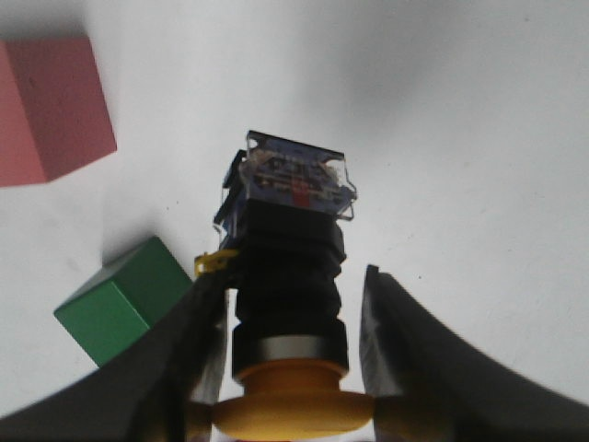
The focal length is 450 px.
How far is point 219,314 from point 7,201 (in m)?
0.243

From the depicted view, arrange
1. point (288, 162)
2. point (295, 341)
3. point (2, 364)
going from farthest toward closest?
1. point (2, 364)
2. point (288, 162)
3. point (295, 341)

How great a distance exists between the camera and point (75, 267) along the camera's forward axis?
297mm

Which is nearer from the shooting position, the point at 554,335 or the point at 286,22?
the point at 286,22

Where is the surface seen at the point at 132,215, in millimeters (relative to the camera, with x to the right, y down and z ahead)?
(-98, 9, 273)

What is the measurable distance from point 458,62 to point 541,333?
0.155 m

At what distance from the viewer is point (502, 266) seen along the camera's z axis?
240mm

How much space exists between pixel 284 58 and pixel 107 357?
0.187m

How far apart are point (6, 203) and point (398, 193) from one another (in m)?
0.242

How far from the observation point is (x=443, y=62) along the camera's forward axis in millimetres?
209

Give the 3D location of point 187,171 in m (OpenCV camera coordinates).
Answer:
(-0.061, -0.016, 0.256)

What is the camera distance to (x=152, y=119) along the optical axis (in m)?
0.249

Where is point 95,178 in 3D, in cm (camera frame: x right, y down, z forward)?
(-11.8, -1.3, 26.9)

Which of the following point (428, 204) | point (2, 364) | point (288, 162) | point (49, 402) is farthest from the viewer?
point (2, 364)

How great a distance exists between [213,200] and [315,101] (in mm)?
82

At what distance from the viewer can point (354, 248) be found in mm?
252

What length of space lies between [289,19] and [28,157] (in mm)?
134

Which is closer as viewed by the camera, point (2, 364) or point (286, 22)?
point (286, 22)

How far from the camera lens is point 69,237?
288mm

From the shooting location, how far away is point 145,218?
0.894 feet

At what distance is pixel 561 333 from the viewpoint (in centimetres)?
24.7

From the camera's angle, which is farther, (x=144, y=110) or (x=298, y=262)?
(x=144, y=110)

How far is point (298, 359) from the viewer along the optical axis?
99 millimetres
